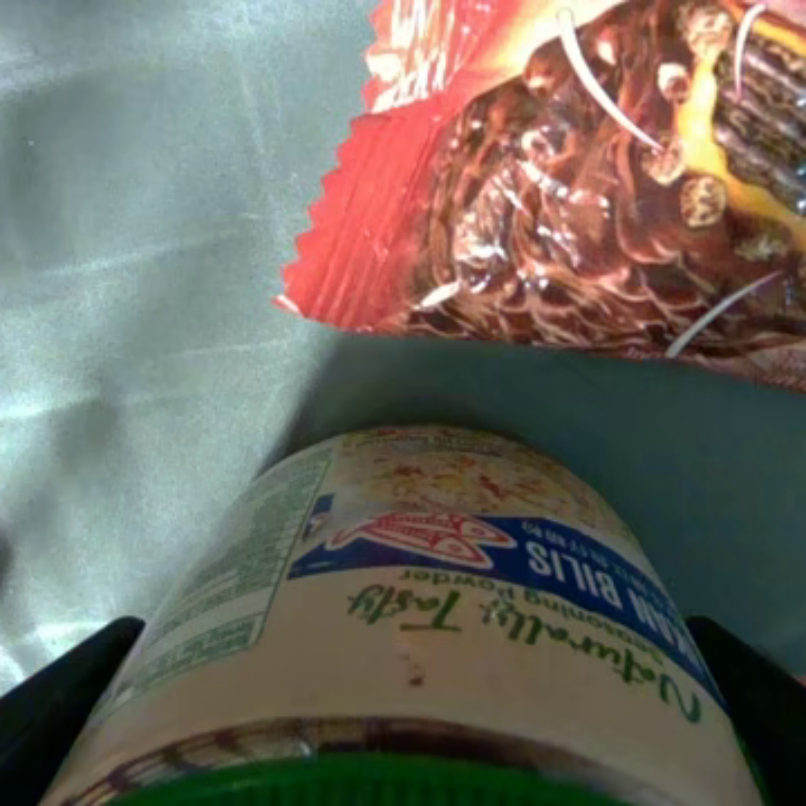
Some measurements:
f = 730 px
If the jaws kept going straight ahead, would they pass within 1 inch of the packet near x=773, y=191? Answer: No
